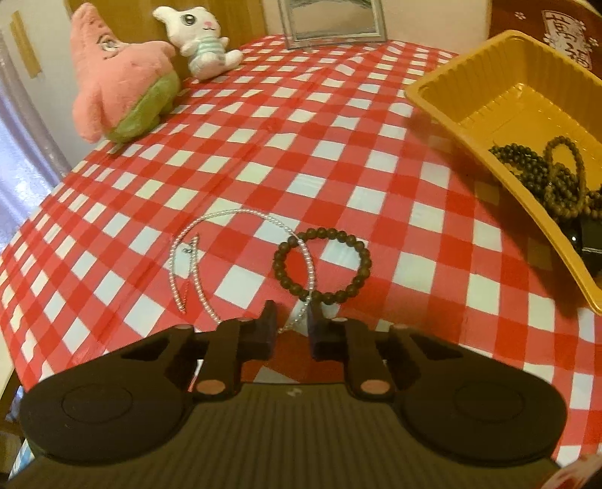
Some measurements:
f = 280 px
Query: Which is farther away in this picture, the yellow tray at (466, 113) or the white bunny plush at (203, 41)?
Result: The white bunny plush.
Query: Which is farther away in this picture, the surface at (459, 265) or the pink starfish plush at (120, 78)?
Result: The pink starfish plush at (120, 78).
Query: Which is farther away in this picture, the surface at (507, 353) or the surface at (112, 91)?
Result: The surface at (112, 91).
